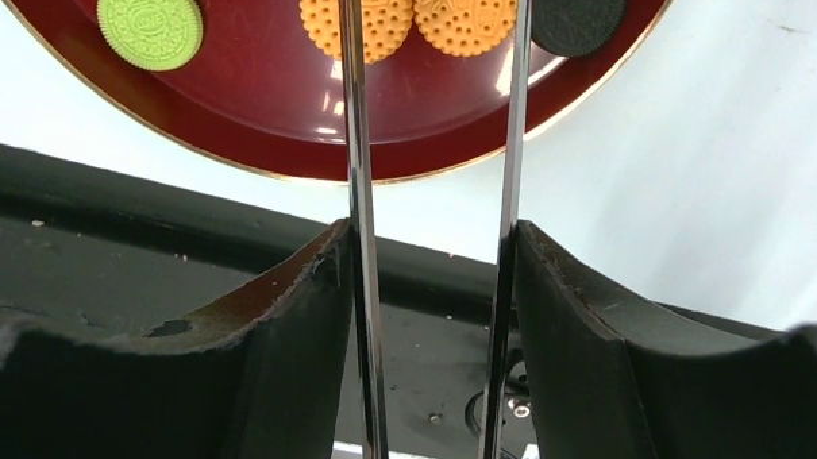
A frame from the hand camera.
1. Seen through the back of a slide of this image, which side holds the green cookie located at <151, 24>, left or right?
right
2. After a left-right mirror of this image, would the green cookie located at <151, 24> sit in the right or left half?
right
